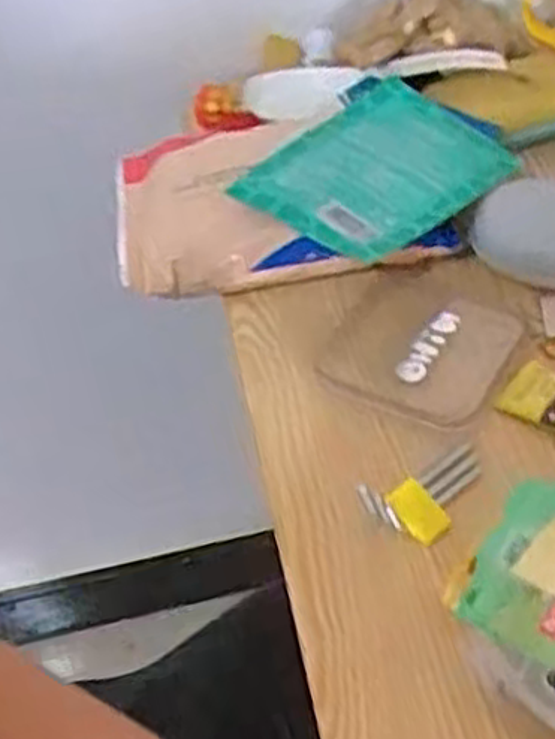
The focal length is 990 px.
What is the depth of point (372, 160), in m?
0.665
